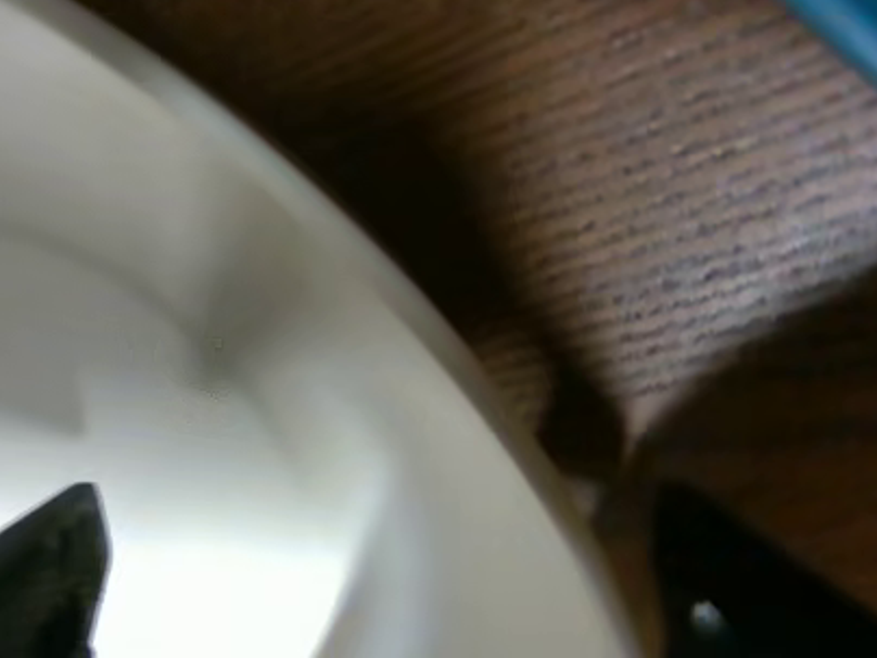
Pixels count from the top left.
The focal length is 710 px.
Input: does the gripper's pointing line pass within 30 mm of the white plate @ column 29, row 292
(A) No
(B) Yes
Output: A
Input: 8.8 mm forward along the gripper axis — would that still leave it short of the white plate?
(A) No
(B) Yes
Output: B
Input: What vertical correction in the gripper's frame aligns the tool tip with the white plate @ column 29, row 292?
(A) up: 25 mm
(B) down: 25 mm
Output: A
